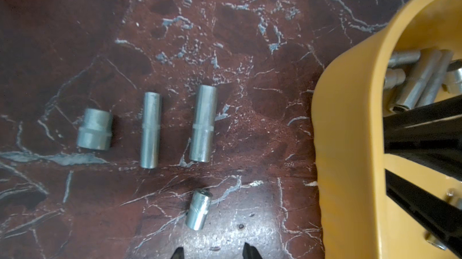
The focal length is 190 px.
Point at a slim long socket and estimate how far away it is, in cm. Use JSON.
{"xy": [153, 101], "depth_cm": 12.5}
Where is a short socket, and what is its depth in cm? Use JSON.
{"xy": [95, 129], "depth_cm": 11.7}
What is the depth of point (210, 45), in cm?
13.8
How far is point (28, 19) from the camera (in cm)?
12.1
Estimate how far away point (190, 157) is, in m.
0.132
